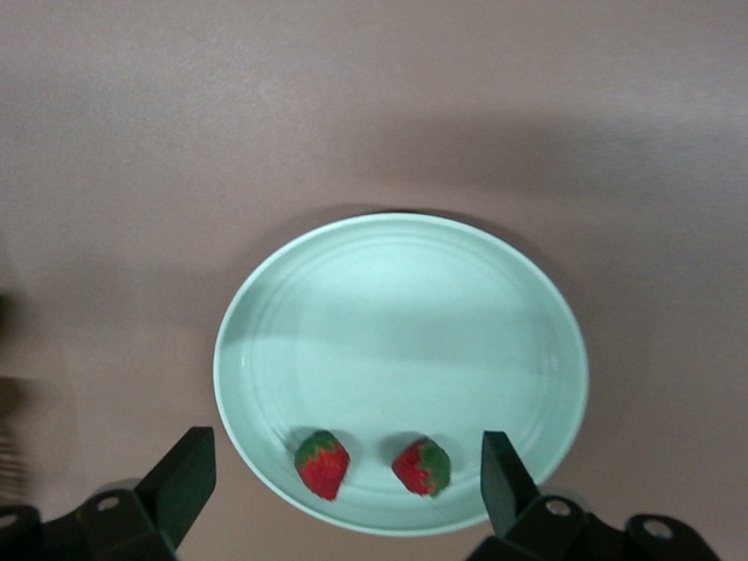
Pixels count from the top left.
**Would you mind estimating how wide the plate at (399, 251) is? No need to be exact. Write numbers in words.**
eight inches

